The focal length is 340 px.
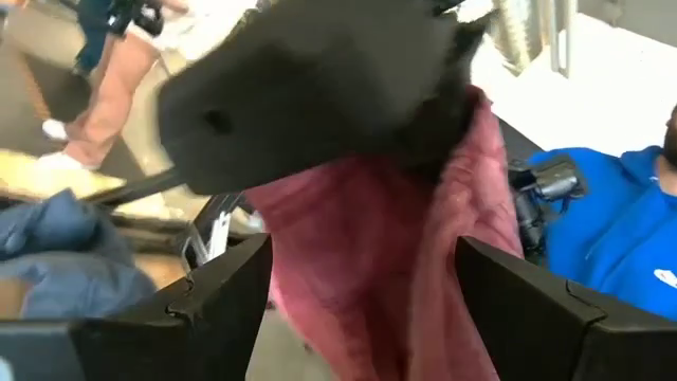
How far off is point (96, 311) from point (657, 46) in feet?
12.038

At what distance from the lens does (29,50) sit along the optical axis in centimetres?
196.9

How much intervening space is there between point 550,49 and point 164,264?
3363 millimetres

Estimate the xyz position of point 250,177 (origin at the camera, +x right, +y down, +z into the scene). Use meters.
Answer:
(-0.020, -0.004, 0.076)

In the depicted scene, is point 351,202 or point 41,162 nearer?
point 351,202

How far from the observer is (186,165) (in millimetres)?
81

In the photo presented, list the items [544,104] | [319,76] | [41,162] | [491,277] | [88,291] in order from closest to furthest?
[319,76], [491,277], [88,291], [41,162], [544,104]

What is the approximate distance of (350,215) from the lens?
0.138m

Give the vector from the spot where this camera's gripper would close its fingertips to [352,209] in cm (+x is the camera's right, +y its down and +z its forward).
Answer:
(-0.5, -1.3, 2.8)

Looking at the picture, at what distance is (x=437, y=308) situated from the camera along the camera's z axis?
0.372 feet

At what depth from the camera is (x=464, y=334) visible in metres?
0.109

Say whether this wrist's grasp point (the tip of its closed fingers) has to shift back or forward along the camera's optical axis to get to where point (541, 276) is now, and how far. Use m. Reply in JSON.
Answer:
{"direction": "back", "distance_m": 0.033}

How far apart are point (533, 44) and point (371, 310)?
3567 mm

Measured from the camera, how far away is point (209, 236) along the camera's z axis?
22.65 inches

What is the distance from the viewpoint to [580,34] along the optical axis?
2788 mm

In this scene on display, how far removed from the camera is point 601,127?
8.449 feet

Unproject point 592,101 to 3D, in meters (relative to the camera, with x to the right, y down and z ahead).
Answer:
(1.968, -0.720, 2.649)

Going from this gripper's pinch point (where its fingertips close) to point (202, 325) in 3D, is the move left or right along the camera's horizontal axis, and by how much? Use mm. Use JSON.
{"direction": "left", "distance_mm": 35}

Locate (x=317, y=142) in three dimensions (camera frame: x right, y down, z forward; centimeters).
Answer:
(-0.4, -1.0, 6.6)

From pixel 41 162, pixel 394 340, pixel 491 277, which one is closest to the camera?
pixel 491 277

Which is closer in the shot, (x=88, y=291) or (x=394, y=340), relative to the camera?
(x=394, y=340)

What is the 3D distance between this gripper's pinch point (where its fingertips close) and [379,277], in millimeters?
32

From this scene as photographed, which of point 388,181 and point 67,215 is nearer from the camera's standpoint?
point 388,181

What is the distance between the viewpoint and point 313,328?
0.139m

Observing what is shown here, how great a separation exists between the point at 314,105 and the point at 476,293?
69 millimetres

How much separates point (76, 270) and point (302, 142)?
1.139 feet
